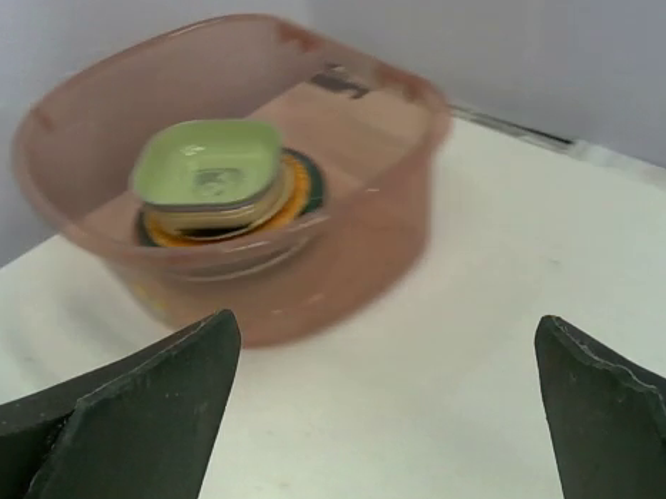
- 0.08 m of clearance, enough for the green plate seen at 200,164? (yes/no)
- no
